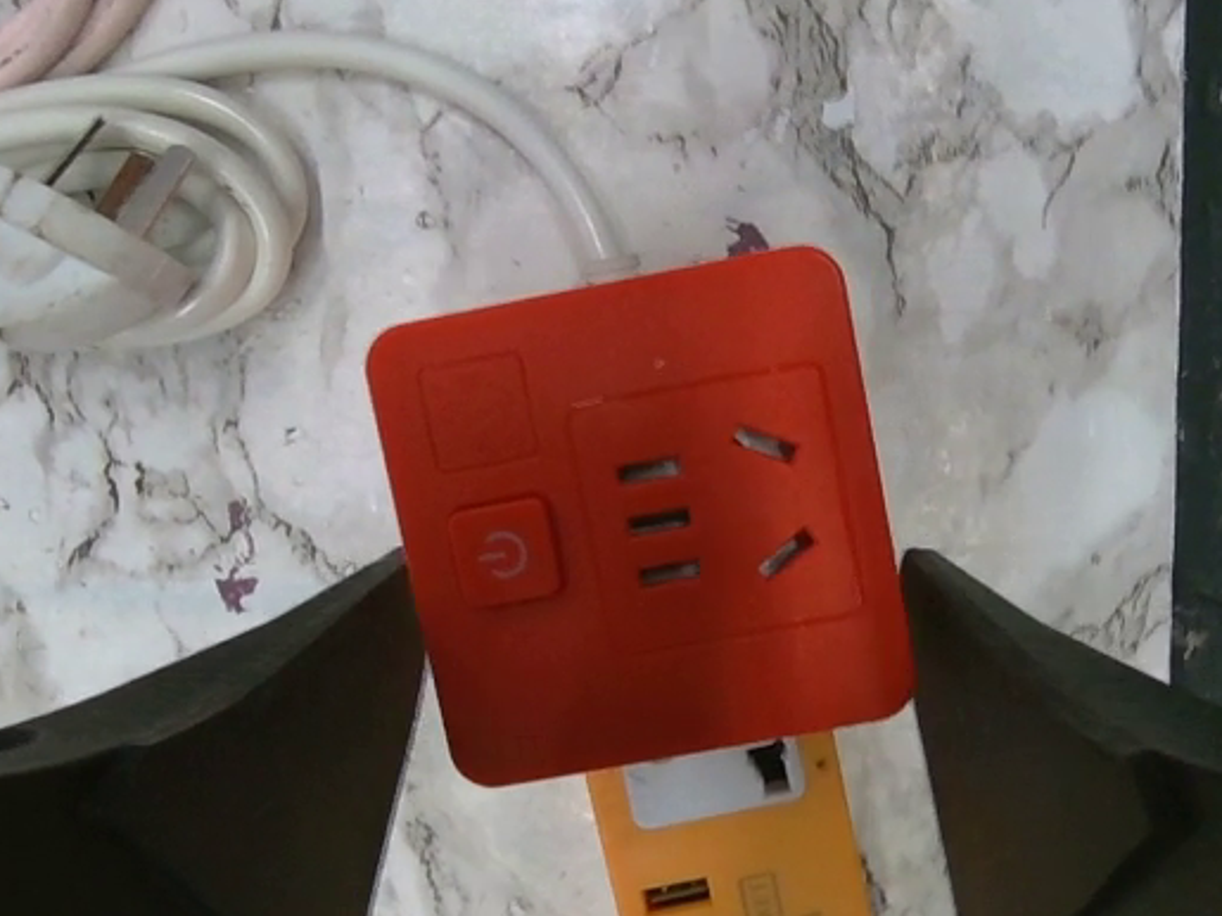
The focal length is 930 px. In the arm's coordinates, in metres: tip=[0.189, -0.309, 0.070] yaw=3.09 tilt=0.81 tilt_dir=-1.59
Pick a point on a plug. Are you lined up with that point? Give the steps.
Plug: pixel (53, 274)
Where the gripper would land if lowered straight down: (665, 570)
Gap right in the image: about -0.105 m
Gap up in the image: about 0.049 m
Image right, in the arm's axes = (cos(yaw), sin(yaw)) = (cos(3.09), sin(3.09)) = (-0.999, 0.052)
Image up, in the arm's axes = (-sin(yaw), cos(yaw)) = (-0.052, -0.999)
Move = gap right * image right + gap up * image up = -0.105 * (-0.999, 0.052) + 0.049 * (-0.052, -0.999) = (0.102, -0.054) m
Goal = tip + move = (0.189, -0.309) + (0.102, -0.054) = (0.291, -0.363) m
Distance to move = sqrt(0.102^2 + (-0.054)^2) = 0.115 m
Lined up (within 0.02 m)? 0.115 >= 0.02, so no
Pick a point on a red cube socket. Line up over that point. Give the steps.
Red cube socket: pixel (634, 471)
Where the gripper would land if lowered straight down: (665, 570)
Gap right in the image: about 0.000 m
Gap up in the image: about 0.019 m
Image right, in the arm's axes = (cos(yaw), sin(yaw)) = (cos(3.09), sin(3.09)) = (-0.999, 0.052)
Image up, in the arm's axes = (-sin(yaw), cos(yaw)) = (-0.052, -0.999)
Move = gap right * image right + gap up * image up = 0.000 * (-0.999, 0.052) + 0.019 * (-0.052, -0.999) = (-0.001, -0.019) m
Goal = tip + move = (0.189, -0.309) + (-0.001, -0.019) = (0.188, -0.328) m
Distance to move = sqrt((-0.001)^2 + (-0.019)^2) = 0.019 m
Lined up already (within 0.02 m)? 0.019 < 0.02, so yes
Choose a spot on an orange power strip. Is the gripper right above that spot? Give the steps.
Orange power strip: pixel (743, 902)
Where the gripper would land if lowered straight down: (665, 570)
Gap right in the image: about 0.013 m
Gap up in the image: about -0.071 m
Image right, in the arm's axes = (cos(yaw), sin(yaw)) = (cos(3.09), sin(3.09)) = (-0.999, 0.052)
Image up, in the arm's axes = (-sin(yaw), cos(yaw)) = (-0.052, -0.999)
Move = gap right * image right + gap up * image up = 0.013 * (-0.999, 0.052) + (-0.071) * (-0.052, -0.999) = (-0.009, 0.072) m
Goal = tip + move = (0.189, -0.309) + (-0.009, 0.072) = (0.180, -0.237) m
Distance to move = sqrt((-0.009)^2 + 0.072^2) = 0.073 m
Lined up (within 0.02 m)? 0.073 >= 0.02, so no
